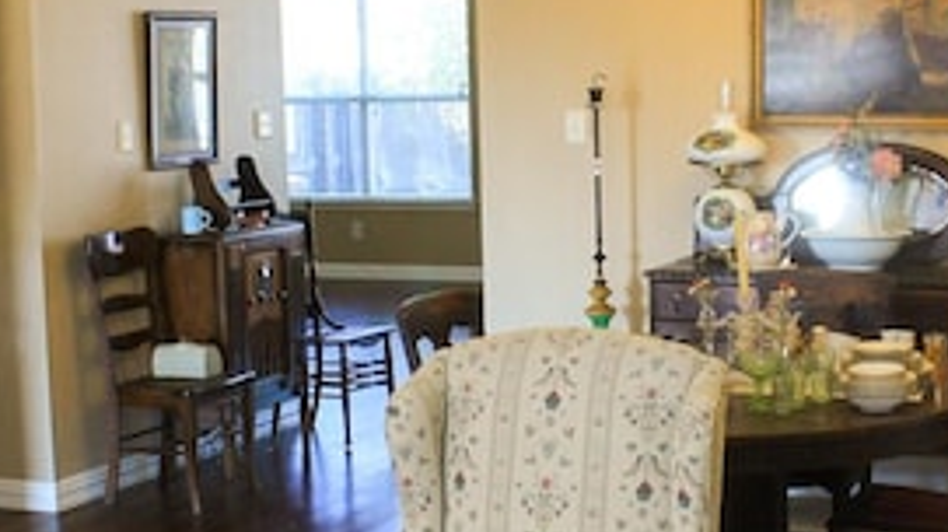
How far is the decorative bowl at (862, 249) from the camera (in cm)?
571.9
